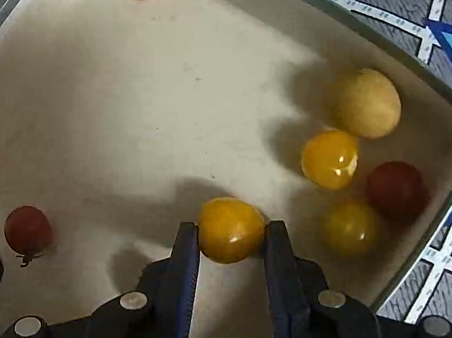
<question>How wide is the yellow cherry tomato at column 331, row 154 from the gripper's point of view?</question>
<answer>19mm</answer>
<question>What depth does the camera see the tan round fruit at column 367, row 108 at?</question>
<answer>110mm</answer>
<question>Camera-to-yellow cherry tomato at column 331, row 154 range?</question>
<answer>114mm</answer>
